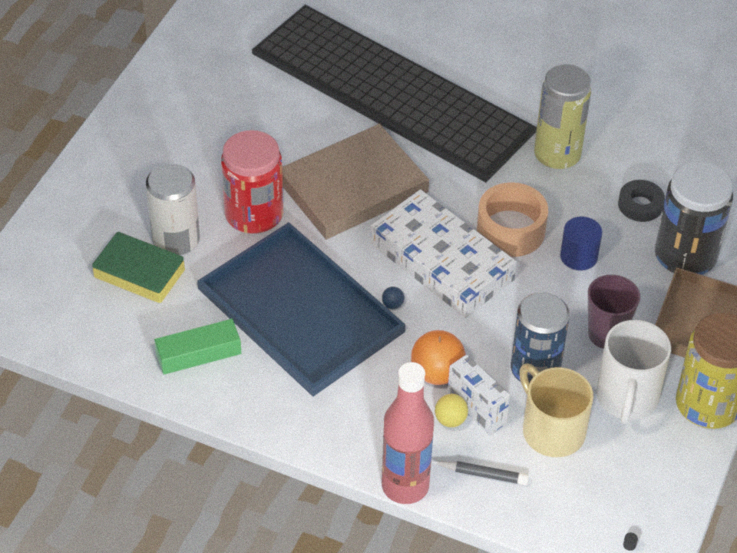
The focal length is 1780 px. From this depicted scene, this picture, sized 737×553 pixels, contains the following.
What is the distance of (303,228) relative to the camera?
2491 millimetres

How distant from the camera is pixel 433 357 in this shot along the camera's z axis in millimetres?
2275

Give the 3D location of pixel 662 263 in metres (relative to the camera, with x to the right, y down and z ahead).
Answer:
(0.404, -0.018, 2.445)

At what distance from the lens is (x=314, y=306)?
2.399 m

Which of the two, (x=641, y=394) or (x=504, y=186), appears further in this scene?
(x=504, y=186)

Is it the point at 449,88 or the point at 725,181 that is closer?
the point at 725,181

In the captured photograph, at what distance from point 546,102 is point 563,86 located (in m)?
0.034

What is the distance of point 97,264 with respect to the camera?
94.76 inches

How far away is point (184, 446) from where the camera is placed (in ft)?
10.359

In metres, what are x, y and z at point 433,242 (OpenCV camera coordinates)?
(0.088, -0.046, 2.425)

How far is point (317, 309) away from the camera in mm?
2394

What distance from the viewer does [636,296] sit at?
231.9 centimetres

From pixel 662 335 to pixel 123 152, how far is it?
0.837 metres

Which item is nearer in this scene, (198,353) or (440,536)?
(198,353)

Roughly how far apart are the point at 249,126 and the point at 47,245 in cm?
35.8

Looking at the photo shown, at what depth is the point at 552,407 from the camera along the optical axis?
229.6 centimetres

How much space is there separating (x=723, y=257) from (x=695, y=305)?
0.332 feet
